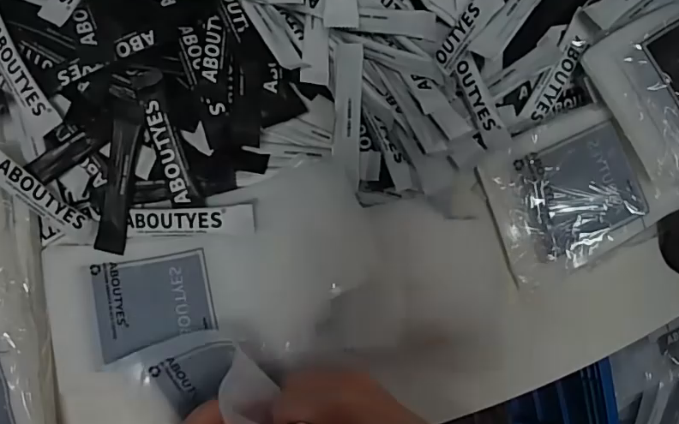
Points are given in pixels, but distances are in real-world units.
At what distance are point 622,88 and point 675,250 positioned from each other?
0.192 metres

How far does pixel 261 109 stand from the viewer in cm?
41.1

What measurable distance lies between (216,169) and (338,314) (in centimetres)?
14.9

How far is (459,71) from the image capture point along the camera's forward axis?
420 millimetres

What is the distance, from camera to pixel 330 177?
411 millimetres

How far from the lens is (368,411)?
299 millimetres

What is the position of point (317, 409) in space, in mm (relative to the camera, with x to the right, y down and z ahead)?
(-10, 118, 296)

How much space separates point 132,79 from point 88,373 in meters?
0.238

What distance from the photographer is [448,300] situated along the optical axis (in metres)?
0.394

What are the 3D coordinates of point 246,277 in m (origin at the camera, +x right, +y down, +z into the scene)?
(-0.067, 0.050, 0.386)

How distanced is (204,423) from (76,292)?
0.164 metres

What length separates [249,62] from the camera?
1.312ft

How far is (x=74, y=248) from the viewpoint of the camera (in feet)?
1.285

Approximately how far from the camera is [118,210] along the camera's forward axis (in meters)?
0.388

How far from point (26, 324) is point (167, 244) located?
13.1 cm

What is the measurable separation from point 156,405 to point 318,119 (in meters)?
0.270

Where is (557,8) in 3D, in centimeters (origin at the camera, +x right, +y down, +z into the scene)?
(19.4, -16.5, 40.5)

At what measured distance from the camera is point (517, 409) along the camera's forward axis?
0.783 m
